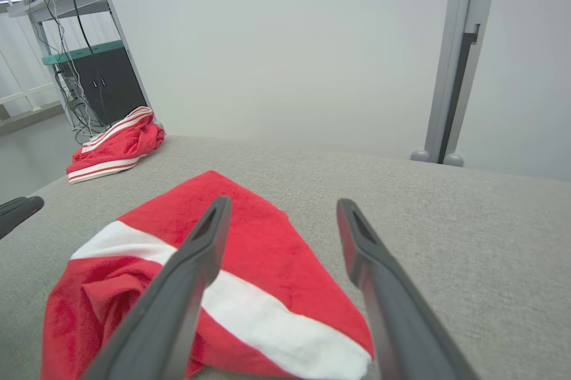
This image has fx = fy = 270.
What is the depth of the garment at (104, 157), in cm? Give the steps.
Real span ≈ 17.7 cm
Edge pixels: (69, 181), (155, 124)
Apparent span = sqrt((155 - 69)^2 + (181 - 124)^2) = 103 px
Depth = focal length * real span / apparent span = 270 * 17.7 / 103 = 46.4 cm
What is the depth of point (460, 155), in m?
0.596
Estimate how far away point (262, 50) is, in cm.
69.8
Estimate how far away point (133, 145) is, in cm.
46.1
